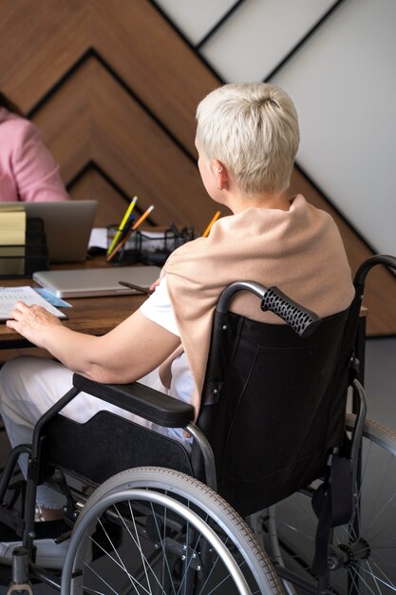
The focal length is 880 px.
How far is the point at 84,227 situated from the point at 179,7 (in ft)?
7.06

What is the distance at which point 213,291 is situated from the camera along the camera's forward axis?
1.47 meters

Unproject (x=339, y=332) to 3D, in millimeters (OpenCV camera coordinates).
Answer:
(259, 64, 1614)

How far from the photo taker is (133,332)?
1.56 m

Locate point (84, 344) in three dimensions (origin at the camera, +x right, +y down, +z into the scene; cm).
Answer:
(-21, 9, 166)

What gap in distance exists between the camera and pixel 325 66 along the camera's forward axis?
436 cm

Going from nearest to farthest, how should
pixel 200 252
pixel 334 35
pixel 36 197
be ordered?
pixel 200 252
pixel 36 197
pixel 334 35

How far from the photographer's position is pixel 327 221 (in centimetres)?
163

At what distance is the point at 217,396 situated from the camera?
149 cm

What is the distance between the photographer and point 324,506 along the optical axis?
172cm

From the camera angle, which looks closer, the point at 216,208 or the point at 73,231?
the point at 73,231

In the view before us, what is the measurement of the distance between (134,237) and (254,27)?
7.07 feet

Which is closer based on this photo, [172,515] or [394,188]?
[172,515]

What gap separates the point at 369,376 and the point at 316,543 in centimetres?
239

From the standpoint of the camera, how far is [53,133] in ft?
13.5

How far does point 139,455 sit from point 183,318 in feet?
1.01

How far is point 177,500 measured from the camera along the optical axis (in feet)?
4.88

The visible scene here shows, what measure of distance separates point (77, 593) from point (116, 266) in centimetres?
102

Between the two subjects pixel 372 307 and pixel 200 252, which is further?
pixel 372 307

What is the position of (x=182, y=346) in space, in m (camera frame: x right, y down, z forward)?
(-0.03, 0.08, 1.51)

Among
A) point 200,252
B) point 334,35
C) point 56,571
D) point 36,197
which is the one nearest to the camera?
point 200,252

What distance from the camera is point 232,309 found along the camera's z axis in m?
1.47

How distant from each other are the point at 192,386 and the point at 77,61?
2764mm
